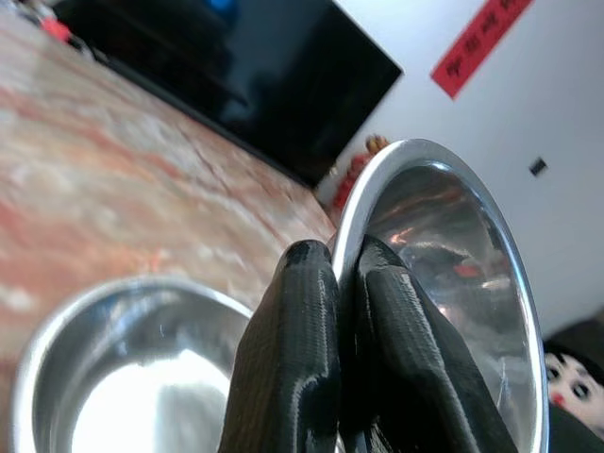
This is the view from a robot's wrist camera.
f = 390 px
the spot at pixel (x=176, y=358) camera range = 23 centimetres
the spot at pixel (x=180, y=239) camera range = 38 centimetres
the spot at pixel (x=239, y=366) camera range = 6 centimetres
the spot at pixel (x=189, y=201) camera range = 47 centimetres
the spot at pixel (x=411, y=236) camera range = 15 centimetres
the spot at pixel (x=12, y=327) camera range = 19 centimetres
